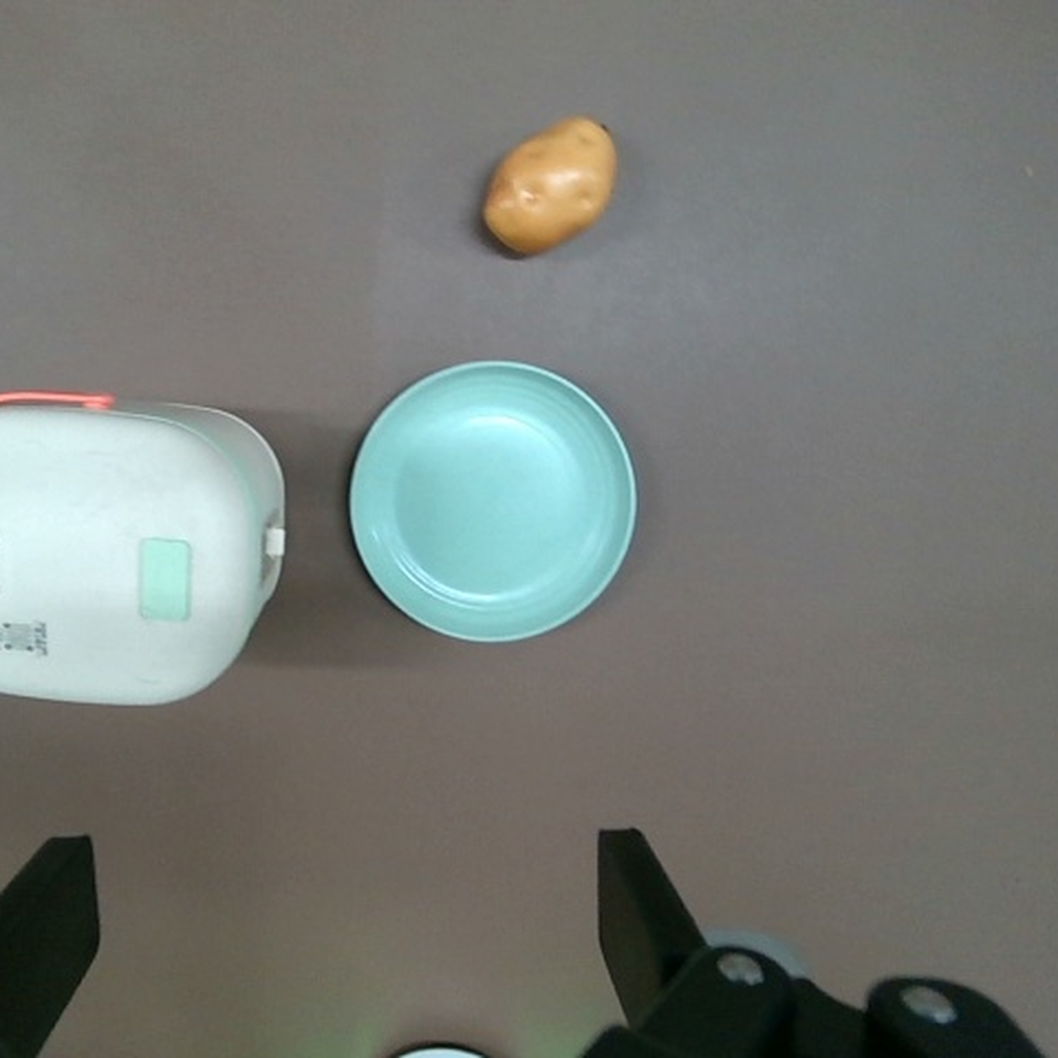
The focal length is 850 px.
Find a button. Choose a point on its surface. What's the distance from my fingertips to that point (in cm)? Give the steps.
Where the fingertips would meet: pixel (355, 822), depth: about 15.5 cm
Button: pixel (168, 580), depth: about 44.9 cm
Ahead = object depth - fingertip depth = 44.9 - 15.5 = 29.4 cm
Right of the fingertips: about -11.7 cm
Down from the fingertips: about -2.7 cm
Total distance = sqrt(ahead^2 + right^2 + down^2) = sqrt(29.4^2 + (-11.7)^2 + (-2.7)^2) = 31.8 cm
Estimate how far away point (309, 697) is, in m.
0.66
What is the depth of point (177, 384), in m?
0.61
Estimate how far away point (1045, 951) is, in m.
0.68
